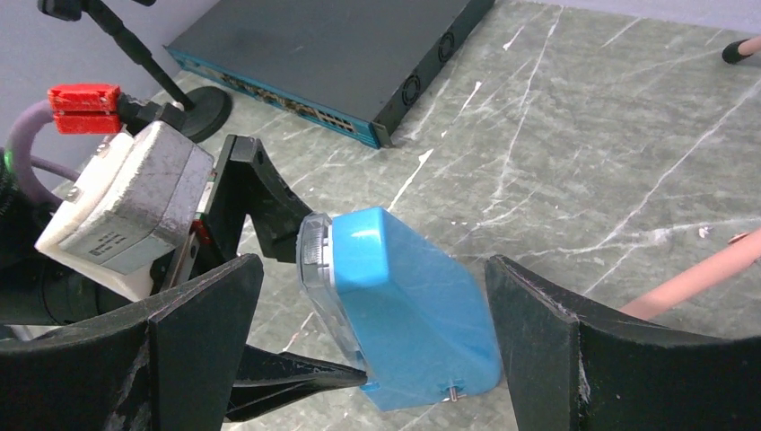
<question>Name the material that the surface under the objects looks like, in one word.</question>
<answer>Marble</answer>
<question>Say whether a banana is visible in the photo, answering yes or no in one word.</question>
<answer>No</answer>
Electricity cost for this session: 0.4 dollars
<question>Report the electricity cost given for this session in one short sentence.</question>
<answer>The electricity cost for this session is 0.4 dollars.</answer>
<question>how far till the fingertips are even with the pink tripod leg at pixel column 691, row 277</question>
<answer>The forward distance from the fingertips along the approach axis to the pink tripod leg at pixel column 691, row 277 is 0.030 metres.</answer>
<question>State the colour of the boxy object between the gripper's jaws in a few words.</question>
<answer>Bright blue</answer>
